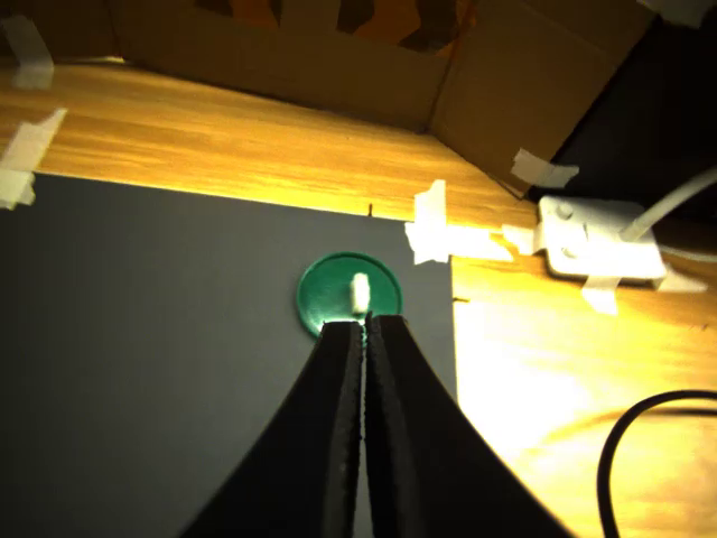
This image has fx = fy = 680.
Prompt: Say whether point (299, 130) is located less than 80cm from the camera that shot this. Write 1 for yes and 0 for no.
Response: 1

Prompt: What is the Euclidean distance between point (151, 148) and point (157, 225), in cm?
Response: 6.0

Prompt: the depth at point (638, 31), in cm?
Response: 34.8

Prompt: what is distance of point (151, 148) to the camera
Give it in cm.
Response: 46.3

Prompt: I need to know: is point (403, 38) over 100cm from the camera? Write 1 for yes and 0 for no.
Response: 0

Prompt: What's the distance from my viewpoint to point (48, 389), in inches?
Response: 15.2

